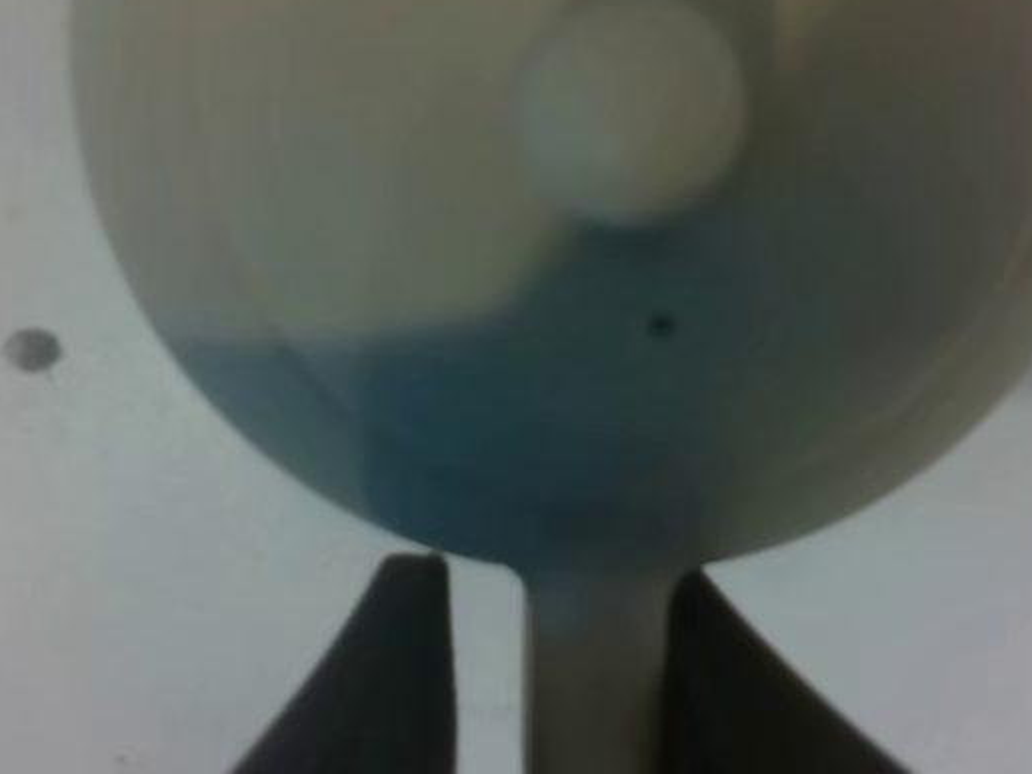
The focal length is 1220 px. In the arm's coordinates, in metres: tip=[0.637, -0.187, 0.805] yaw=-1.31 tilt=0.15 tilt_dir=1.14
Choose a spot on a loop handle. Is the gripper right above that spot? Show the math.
Loop handle: at (597, 695)
Going straight down, the gripper lands at: (525, 433)
Offset right in the image ≈ 0.009 m
Offset up in the image ≈ 0.001 m
Image right, in the arm's axes = (cos(yaw), sin(yaw)) = (cos(-1.31), sin(-1.31)) = (0.258, -0.966)
Image up, in the arm's axes = (-sin(yaw), cos(yaw)) = (0.966, 0.258)
Move = offset right × image right + offset up × image up = 0.009 × (0.258, -0.966) + 0.001 × (0.966, 0.258) = (0.003, -0.008) m
Goal = tip + move = (0.637, -0.187) + (0.003, -0.008) = (0.640, -0.195) m
Length of the move = √(0.003² + (-0.008)²) = 0.009 m
Lined up (within 0.02 m)? 0.009 < 0.02, so yes
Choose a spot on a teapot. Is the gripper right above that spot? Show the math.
Teapot: at (437, 115)
Going straight down, the gripper lands at: (525, 433)
Offset right in the image ≈ -0.012 m
Offset up in the image ≈ 0.041 m
Image right, in the arm's axes = (cos(yaw), sin(yaw)) = (cos(-1.31), sin(-1.31)) = (0.258, -0.966)
Image up, in the arm's axes = (-sin(yaw), cos(yaw)) = (0.966, 0.258)
Move = offset right × image right + offset up × image up = -0.012 × (0.258, -0.966) + 0.041 × (0.966, 0.258) = (0.037, 0.022) m
Goal = tip + move = (0.637, -0.187) + (0.037, 0.022) = (0.674, -0.165) m
Length of the move = √(0.037² + 0.022²) = 0.043 m
Lined up (within 0.02 m)? 0.043 ≥ 0.02, so no
